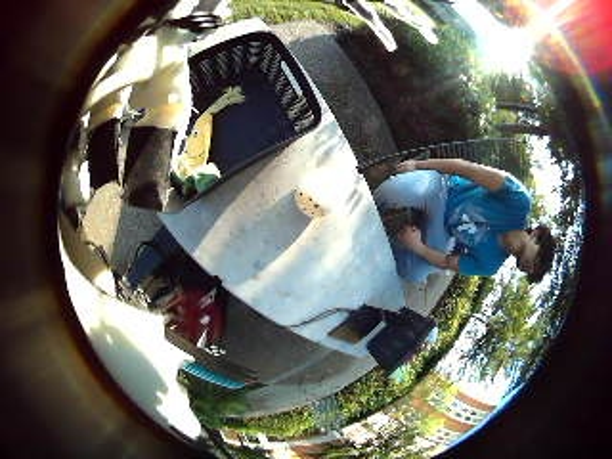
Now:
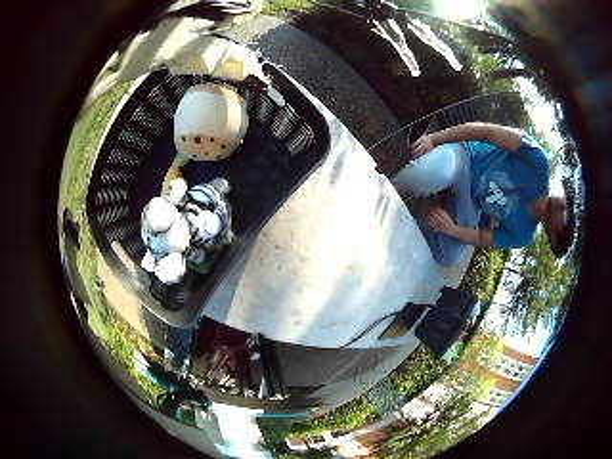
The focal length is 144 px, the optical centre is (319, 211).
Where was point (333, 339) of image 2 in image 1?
[285, 312]
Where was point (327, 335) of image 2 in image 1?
[280, 305]
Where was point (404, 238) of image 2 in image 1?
[370, 235]
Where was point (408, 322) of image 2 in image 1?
[361, 330]
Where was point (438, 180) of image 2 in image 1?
[411, 195]
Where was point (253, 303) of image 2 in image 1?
[224, 240]
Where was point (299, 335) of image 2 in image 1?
[254, 292]
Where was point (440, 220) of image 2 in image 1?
[409, 236]
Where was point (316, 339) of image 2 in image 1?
[269, 303]
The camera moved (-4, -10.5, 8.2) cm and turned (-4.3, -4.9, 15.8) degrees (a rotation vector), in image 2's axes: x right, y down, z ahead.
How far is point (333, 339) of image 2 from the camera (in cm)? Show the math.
Match in image 1: (285, 312)
Lens distortion: too large to triangulate
Estimated depth ≈ 41.9 cm
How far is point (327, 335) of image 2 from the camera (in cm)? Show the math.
Match in image 1: (280, 305)
Lens distortion: too large to triangulate
Estimated depth ≈ 40.4 cm
